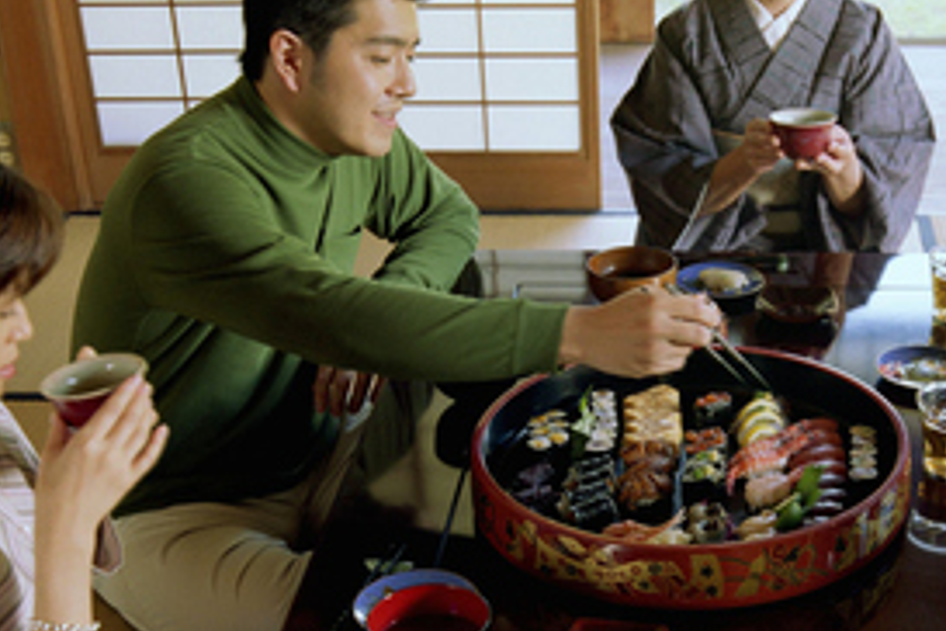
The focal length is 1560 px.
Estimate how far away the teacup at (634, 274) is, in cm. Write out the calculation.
Endpoints: (586, 279), (676, 260)
Physical size ≈ 15.8 cm
Apparent size = √((676 - 586)² + (279 - 260)²) = 92 px
Depth = focal length · physical size / apparent size = 1560 · 15.8 / 92 = 267.9 cm
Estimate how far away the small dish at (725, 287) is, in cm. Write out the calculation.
Endpoints: (678, 271), (754, 305)
Physical size ≈ 15.1 cm
Apparent size = √((754 - 678)² + (305 - 271)²) = 83 px
Depth = focal length · physical size / apparent size = 1560 · 15.1 / 83 = 283.8 cm
